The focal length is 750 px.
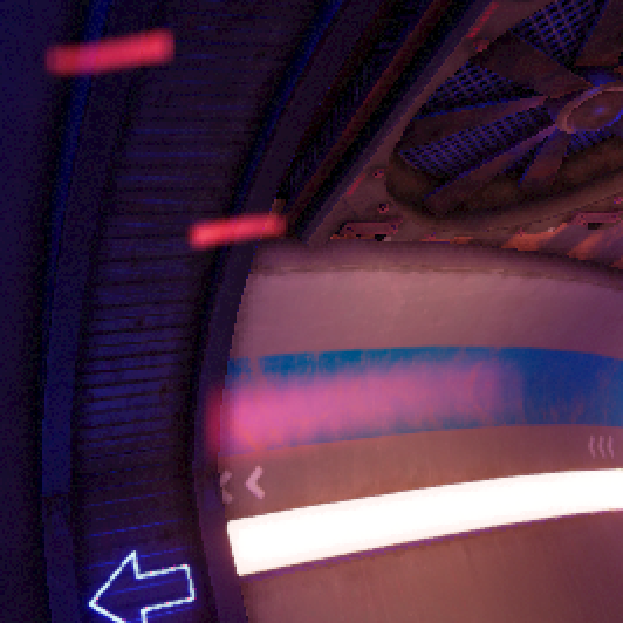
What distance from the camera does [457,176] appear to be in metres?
9.99

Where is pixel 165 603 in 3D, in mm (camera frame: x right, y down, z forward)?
(-2018, 3721, 10655)

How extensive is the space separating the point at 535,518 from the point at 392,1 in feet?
39.5

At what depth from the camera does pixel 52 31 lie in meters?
6.67

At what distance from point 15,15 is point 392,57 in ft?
12.2

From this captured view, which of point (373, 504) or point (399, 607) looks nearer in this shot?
point (399, 607)

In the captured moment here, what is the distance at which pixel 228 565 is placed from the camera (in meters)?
11.0

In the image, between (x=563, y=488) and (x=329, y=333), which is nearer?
(x=329, y=333)

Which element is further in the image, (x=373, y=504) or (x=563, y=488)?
(x=563, y=488)

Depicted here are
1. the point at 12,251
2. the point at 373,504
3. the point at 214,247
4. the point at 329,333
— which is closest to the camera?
the point at 12,251

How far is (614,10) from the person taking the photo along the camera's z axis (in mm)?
7905

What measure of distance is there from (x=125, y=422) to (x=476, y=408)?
703cm

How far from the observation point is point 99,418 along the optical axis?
410 inches

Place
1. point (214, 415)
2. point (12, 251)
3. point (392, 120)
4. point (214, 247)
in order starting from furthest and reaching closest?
point (214, 415)
point (214, 247)
point (12, 251)
point (392, 120)

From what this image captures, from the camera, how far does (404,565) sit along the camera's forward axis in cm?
1341

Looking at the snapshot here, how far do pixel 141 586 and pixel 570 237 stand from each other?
30.9 ft

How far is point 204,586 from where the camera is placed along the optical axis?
11.0m

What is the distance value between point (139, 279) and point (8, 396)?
243 centimetres

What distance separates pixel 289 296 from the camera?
11125 mm

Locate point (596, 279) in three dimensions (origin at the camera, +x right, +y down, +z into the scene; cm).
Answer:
(520, -76, 1539)

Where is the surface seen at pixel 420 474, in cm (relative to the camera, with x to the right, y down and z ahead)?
(169, 258, 1399)

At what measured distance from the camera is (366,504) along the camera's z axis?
45.5 ft

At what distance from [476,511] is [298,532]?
4.08 m
